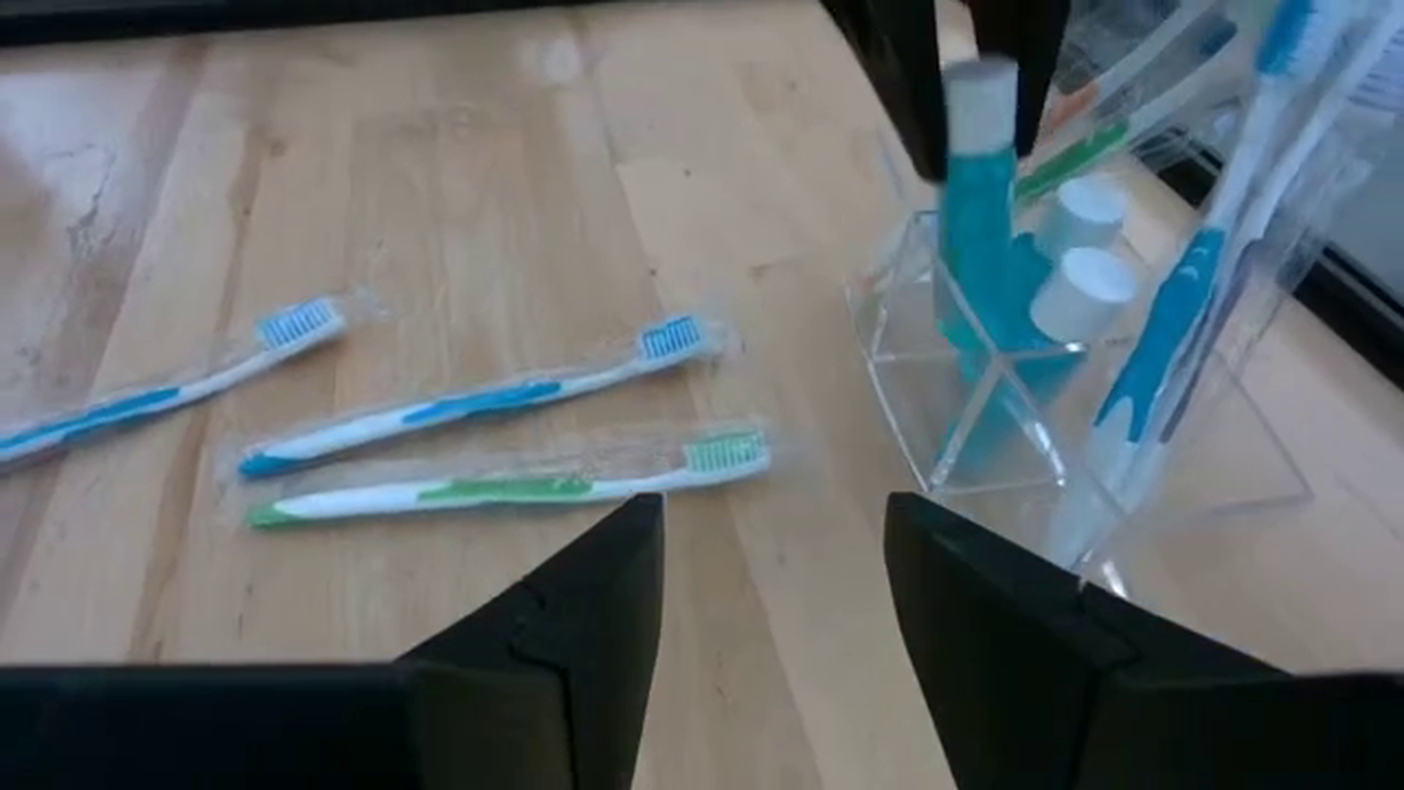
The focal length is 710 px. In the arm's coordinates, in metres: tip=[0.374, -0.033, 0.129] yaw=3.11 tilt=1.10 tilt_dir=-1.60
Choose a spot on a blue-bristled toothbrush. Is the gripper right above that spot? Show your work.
Blue-bristled toothbrush: pixel (685, 339)
Going straight down, the gripper lands at: (742, 765)
Gap right in the picture ≈ -0.020 m
Gap up in the picture ≈ 0.156 m
Picture right, in the arm's axes = (cos(yaw), sin(yaw)) = (cos(3.11), sin(3.11)) = (-1.000, 0.032)
Picture up, in the arm's axes = (-sin(yaw), cos(yaw)) = (-0.032, -1.000)
Move = gap right * picture right + gap up * picture up = -0.020 * (-1.000, 0.032) + 0.156 * (-0.032, -1.000) = (0.015, -0.157) m
Goal = tip + move = (0.374, -0.033) + (0.015, -0.157) = (0.389, -0.190) m
Length of the move = sqrt(0.015^2 + (-0.157)^2) = 0.158 m
Lined up (within 0.02 m)? 0.158 >= 0.02, so no
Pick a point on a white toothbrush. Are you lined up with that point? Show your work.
White toothbrush: pixel (725, 459)
Going straight down, the gripper lands at: (742, 765)
Gap right in the picture ≈ -0.004 m
Gap up in the picture ≈ 0.098 m
Picture right, in the arm's axes = (cos(yaw), sin(yaw)) = (cos(3.11), sin(3.11)) = (-1.000, 0.032)
Picture up, in the arm's axes = (-sin(yaw), cos(yaw)) = (-0.032, -1.000)
Move = gap right * picture right + gap up * picture up = -0.004 * (-1.000, 0.032) + 0.098 * (-0.032, -1.000) = (0.001, -0.098) m
Goal = tip + move = (0.374, -0.033) + (0.001, -0.098) = (0.375, -0.131) m
Length of the move = sqrt(0.001^2 + (-0.098)^2) = 0.098 m
Lined up (within 0.02 m)? 0.098 >= 0.02, so no
